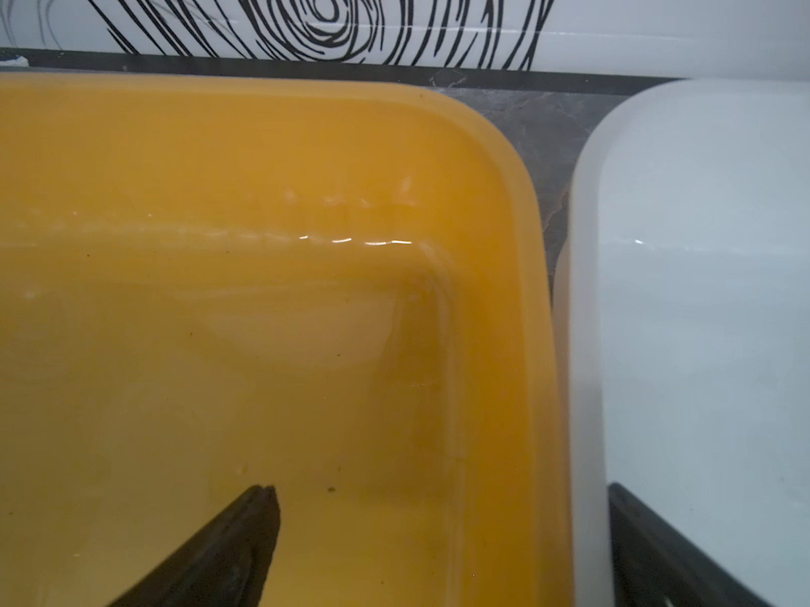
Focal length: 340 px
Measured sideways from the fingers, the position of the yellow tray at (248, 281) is 3.6 inches left.
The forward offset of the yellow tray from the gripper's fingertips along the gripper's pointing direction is 3.7 inches.
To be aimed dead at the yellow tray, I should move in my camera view up.
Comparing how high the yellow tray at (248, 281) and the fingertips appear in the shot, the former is higher.
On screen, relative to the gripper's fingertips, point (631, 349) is higher.
